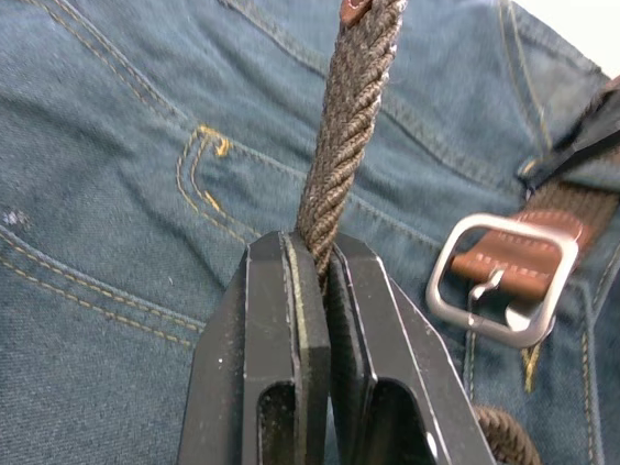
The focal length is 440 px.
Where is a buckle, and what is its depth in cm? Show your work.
Position in the image: (524, 332)
Opposite edges: (440, 255), (558, 297)
Apparent span = sqrt((558 - 440)^2 + (297 - 255)^2) = 125 px
Real span: about 4.9 cm
Depth = focal length * real span / apparent span = 440 * 4.9 / 125 = 17.2 cm
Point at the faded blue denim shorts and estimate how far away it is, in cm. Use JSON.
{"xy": [129, 110], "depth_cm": 20.3}
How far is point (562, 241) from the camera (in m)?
0.175
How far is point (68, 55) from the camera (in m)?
0.219
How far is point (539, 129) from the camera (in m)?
0.285
